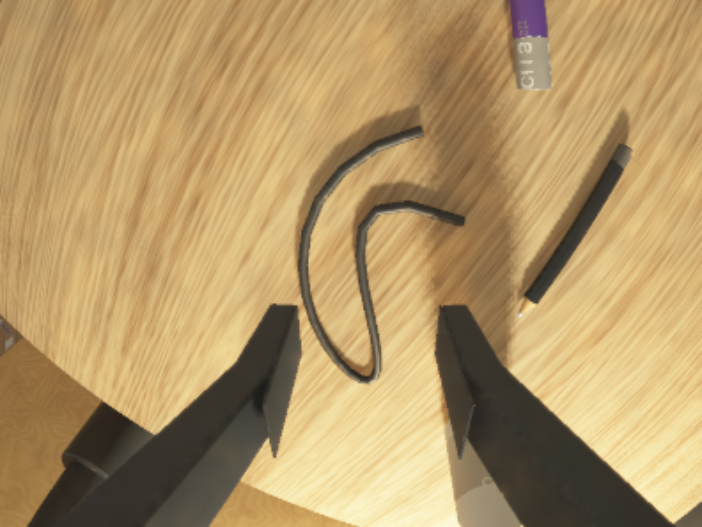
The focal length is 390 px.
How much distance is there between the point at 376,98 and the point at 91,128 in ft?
0.578

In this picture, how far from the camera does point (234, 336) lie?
251 mm

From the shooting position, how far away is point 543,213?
0.202 m

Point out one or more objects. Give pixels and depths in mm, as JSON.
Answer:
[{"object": "pen", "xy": [578, 228], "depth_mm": 194}, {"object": "battery", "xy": [529, 25], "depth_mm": 146}, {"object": "bottle", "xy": [483, 510], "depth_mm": 192}]

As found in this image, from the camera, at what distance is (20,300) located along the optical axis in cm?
26.5

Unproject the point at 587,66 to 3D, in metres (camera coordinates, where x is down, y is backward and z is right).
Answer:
(-0.101, -0.165, 0.127)

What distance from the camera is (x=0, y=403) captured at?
391 mm

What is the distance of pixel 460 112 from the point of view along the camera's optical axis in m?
0.183

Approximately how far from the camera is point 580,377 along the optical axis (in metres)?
0.251

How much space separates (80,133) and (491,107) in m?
0.246

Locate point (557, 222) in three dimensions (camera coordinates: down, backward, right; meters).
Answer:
(-0.021, -0.203, 0.118)

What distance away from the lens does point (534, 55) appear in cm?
15.1

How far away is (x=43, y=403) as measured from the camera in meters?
0.446

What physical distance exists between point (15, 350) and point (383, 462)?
1.927 ft
